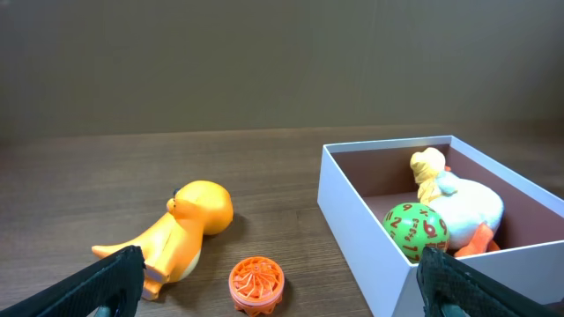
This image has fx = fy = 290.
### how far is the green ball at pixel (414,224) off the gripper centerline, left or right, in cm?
right by 13.0 cm

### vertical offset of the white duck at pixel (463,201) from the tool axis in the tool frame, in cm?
down by 10.4 cm

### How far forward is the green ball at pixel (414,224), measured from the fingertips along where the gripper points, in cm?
around 15.3 cm

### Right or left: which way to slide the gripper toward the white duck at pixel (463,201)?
right

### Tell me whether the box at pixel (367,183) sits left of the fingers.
no

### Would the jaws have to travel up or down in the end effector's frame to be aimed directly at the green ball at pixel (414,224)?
down

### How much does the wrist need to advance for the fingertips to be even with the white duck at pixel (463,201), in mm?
around 186 mm

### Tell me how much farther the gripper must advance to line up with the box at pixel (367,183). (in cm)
around 27.8 cm

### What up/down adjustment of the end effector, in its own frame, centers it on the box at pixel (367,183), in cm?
down by 13.7 cm

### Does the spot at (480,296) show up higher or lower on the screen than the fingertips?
lower

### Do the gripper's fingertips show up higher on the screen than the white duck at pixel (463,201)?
no

